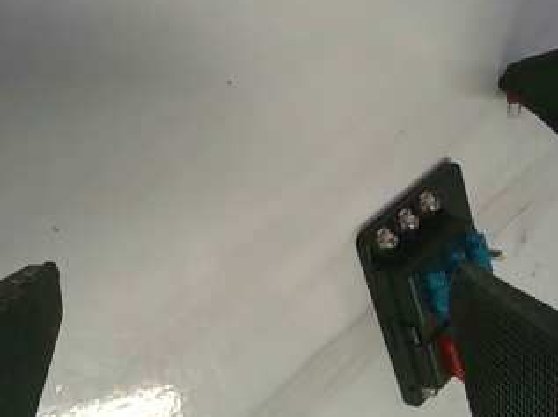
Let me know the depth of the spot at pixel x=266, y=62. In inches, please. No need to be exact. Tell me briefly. The spot at pixel x=266, y=62 appears at a camera distance of 9 inches.
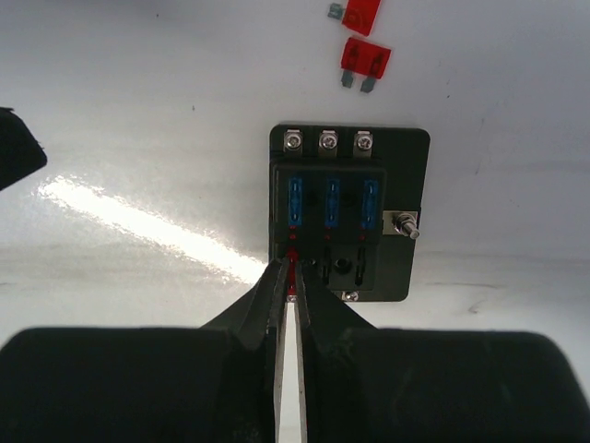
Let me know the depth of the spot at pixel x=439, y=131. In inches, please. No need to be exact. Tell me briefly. The spot at pixel x=439, y=131 appears at a camera distance of 6 inches.
